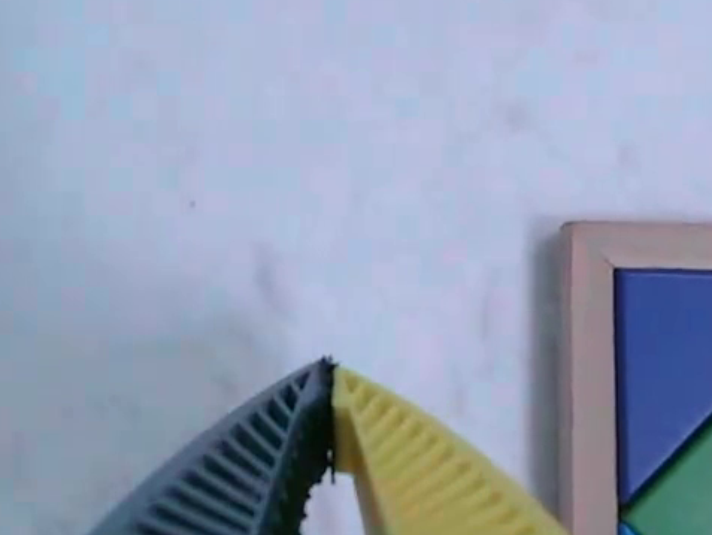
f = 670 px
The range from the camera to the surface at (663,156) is 152 mm.
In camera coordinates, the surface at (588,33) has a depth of 154 mm.
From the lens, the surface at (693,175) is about 151 mm away.
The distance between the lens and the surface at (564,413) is 144 mm.
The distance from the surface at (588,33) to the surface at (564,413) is 86 mm.
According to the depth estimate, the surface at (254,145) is 153 mm from the camera.
